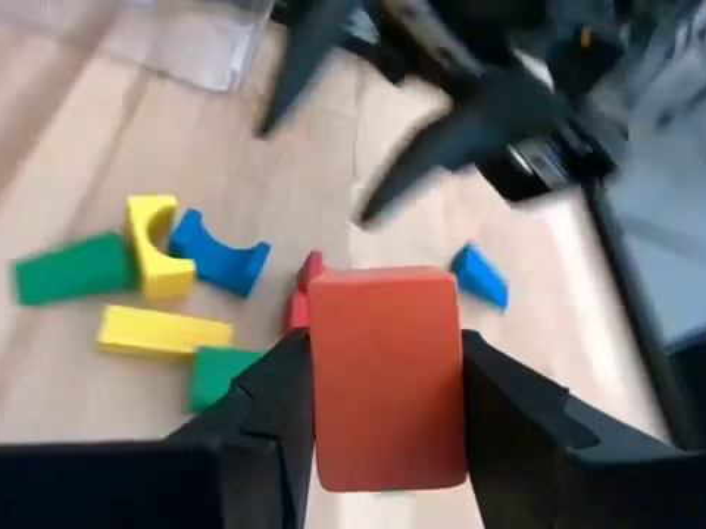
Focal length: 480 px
Q: What would a ruler say the small blue wedge at 478,275 is, lengthwise?
1. 6 centimetres 2. 19 centimetres 3. 9 centimetres 4. 13 centimetres
A: 1
Q: Please tell me the depth of the blue arch at 216,256 as seen from the camera.
1. 32 centimetres 2. 54 centimetres
A: 1
Q: Which one is closer up, the green wedge at 72,271 or the orange-red block at 387,373?
1. the orange-red block 2. the green wedge
A: 1
Q: Which is closest to the camera between the long yellow brick at 163,331 and the small blue wedge at 478,275?
1. the small blue wedge 2. the long yellow brick
A: 2
Q: the depth at the yellow arch at 155,241?
1. 59 centimetres 2. 21 centimetres 3. 42 centimetres 4. 30 centimetres
A: 4
